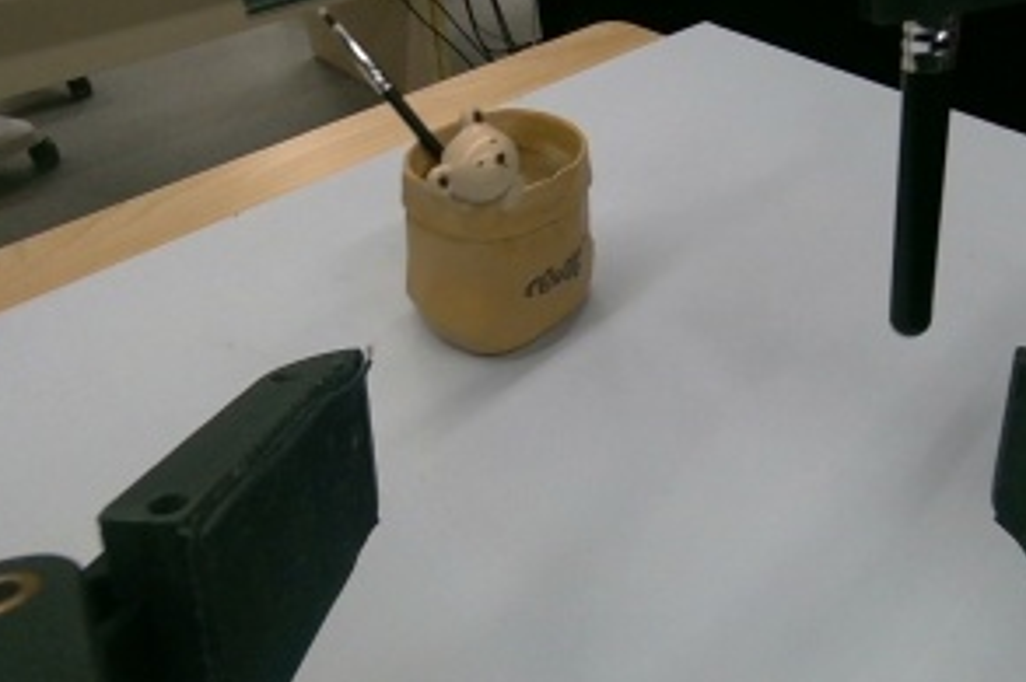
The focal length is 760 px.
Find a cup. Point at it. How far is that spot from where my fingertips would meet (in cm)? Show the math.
Where the fingertips would meet: at (676, 384), depth ≈ 11.2 cm
Cup: at (498, 239), depth ≈ 29.0 cm
Forward = object depth - fingertip depth = 29.0 - 11.2 = 17.8 cm
Right of the fingertips ≈ -5.1 cm
Down from the fingertips ≈ -4.5 cm
Total distance = sqrt(forward^2 + right^2 + down^2) = sqrt(17.8^2 + (-5.1)^2 + (-4.5)^2) = 19.1 cm
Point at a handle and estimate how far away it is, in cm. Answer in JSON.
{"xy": [919, 187], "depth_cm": 19.1}
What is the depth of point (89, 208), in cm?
148.0
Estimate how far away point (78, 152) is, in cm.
163.3
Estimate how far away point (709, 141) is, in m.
0.475
